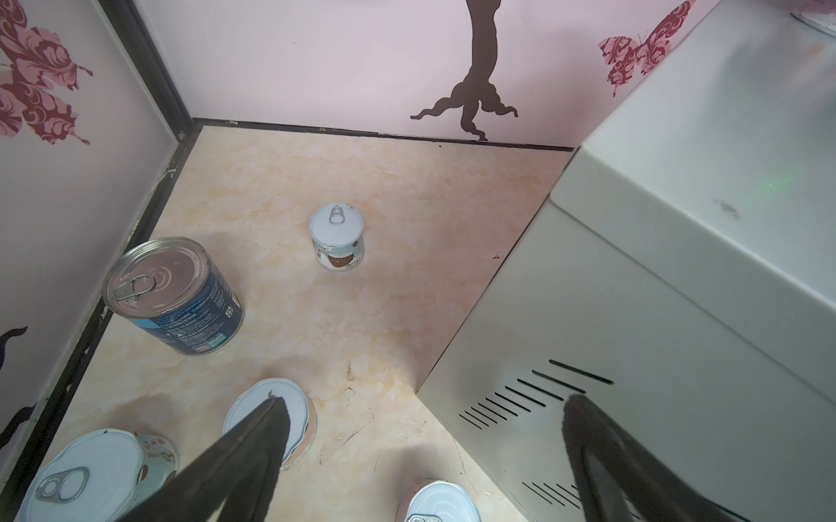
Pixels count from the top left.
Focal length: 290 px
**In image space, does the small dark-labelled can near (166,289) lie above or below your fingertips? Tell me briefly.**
In the image, the small dark-labelled can near (166,289) is above the fingertips.

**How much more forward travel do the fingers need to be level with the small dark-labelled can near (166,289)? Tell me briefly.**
Roughly 17.9 cm ahead of the tips.

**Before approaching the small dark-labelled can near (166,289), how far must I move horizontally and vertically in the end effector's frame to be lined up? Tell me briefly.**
Go 24.5 cm left and 7.3 cm down.

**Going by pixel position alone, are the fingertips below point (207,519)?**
No.

